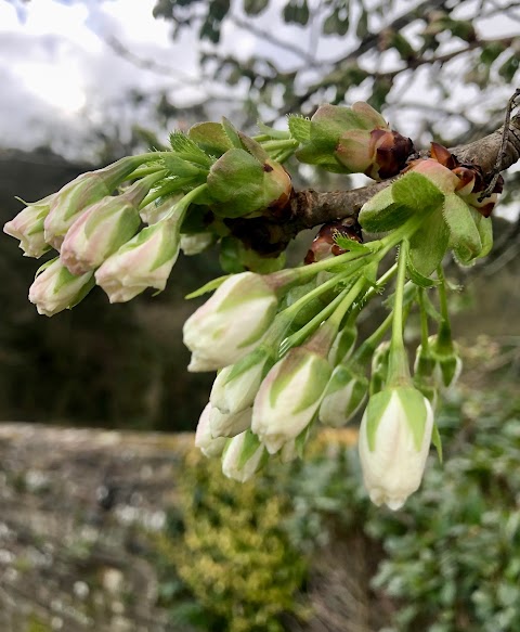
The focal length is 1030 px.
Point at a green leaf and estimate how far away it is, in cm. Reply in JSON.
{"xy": [429, 244], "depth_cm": 14.6}
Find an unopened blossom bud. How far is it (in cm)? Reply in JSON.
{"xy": [394, 443], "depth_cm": 13.8}
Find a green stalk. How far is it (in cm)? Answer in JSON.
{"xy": [398, 326], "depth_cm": 14.6}
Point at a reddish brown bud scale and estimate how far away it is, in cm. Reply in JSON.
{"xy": [328, 240], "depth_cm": 15.5}
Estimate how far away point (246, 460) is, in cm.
15.4
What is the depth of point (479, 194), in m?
0.15
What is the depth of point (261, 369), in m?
0.14
